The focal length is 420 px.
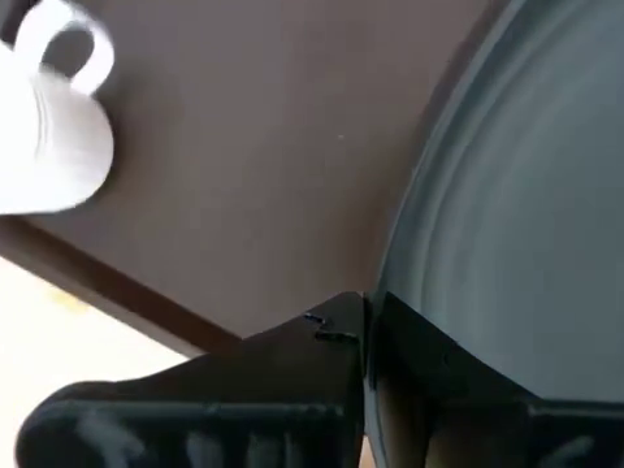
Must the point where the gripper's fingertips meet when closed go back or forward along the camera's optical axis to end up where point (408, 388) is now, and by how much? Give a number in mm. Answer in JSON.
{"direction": "back", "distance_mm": 47}

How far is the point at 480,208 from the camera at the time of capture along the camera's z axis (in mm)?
119

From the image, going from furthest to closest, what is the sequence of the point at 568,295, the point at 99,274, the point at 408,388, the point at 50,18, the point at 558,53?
1. the point at 99,274
2. the point at 50,18
3. the point at 568,295
4. the point at 558,53
5. the point at 408,388

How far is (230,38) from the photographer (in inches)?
10.44

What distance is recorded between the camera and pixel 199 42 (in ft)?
0.869

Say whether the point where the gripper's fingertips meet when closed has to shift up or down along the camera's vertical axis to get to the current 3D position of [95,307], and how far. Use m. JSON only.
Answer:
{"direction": "down", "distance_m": 0.025}

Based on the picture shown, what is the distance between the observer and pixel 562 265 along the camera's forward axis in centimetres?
13.1

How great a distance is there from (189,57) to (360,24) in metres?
0.111

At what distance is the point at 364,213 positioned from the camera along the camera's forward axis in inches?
10.76

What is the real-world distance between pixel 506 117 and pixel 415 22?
186 mm

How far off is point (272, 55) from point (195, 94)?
0.055 m

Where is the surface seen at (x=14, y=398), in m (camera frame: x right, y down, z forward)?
(-0.198, 0.109, 0.274)

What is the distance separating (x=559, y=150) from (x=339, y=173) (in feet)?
0.530

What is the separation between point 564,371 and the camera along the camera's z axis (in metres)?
0.141

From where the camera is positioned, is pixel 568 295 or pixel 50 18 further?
pixel 50 18

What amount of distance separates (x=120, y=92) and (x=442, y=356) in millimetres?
267

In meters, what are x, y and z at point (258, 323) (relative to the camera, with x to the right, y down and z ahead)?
(-0.036, 0.058, 0.276)

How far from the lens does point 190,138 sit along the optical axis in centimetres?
26.8

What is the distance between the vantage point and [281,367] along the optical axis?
0.204 ft

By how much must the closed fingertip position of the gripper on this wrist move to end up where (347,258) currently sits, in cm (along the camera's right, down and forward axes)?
(1.4, -0.4, 16.5)

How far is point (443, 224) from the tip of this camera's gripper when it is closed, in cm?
3.6

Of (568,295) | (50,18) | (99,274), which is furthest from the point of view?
(99,274)

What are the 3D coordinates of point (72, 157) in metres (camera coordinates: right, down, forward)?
(-0.123, -0.039, 0.213)

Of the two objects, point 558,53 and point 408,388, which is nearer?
point 408,388

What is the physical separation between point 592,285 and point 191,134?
22.8cm

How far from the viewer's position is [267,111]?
0.880 ft

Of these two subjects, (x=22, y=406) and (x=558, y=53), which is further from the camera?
(x=22, y=406)
